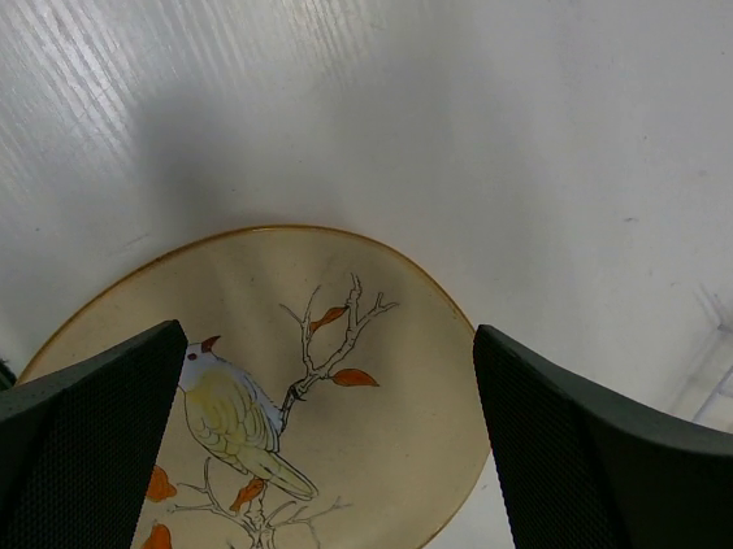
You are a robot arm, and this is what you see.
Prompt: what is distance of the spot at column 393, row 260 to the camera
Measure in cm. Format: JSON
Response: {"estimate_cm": 20.2}

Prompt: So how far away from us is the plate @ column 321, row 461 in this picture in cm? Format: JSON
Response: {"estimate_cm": 23.8}

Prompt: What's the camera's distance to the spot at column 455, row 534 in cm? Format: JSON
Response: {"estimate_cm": 29.0}

